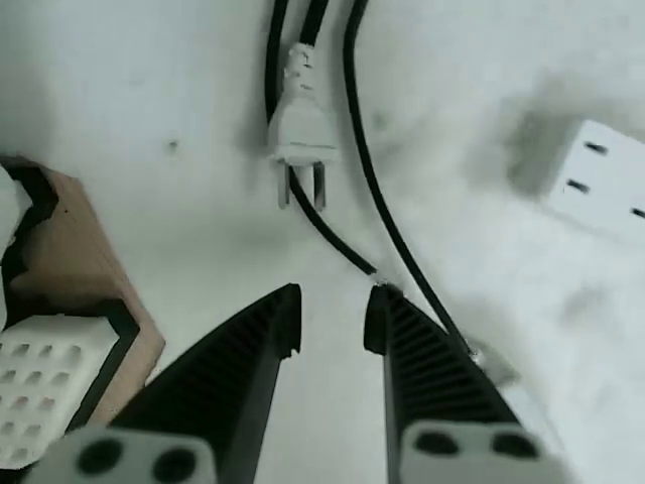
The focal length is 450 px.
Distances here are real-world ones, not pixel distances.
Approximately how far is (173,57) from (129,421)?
0.403ft

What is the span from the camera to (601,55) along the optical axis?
6.18 inches

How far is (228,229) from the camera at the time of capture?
0.536 ft

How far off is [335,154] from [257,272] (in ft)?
0.17

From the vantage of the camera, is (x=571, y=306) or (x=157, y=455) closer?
(x=157, y=455)

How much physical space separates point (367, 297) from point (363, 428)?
0.05 meters

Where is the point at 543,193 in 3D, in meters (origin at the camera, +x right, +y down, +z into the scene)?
(0.070, -0.016, 0.151)

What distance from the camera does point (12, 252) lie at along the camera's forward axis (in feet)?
0.53

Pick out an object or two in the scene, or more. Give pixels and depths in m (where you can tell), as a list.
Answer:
- bench (151, 81): 0.158 m
- plug (300, 126): 0.147 m
- socket (605, 187): 0.147 m
- black cord (343, 245)

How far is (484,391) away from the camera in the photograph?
90mm

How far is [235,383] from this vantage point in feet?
0.30

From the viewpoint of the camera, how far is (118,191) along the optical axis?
0.16 meters

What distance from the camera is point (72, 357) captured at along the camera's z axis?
15.0 centimetres

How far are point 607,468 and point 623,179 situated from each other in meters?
0.11

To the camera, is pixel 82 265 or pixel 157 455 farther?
pixel 82 265

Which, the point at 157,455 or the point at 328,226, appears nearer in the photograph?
the point at 157,455

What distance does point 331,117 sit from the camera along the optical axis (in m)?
0.16

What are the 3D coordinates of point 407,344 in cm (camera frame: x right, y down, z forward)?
(1.7, 2.4, 10.6)
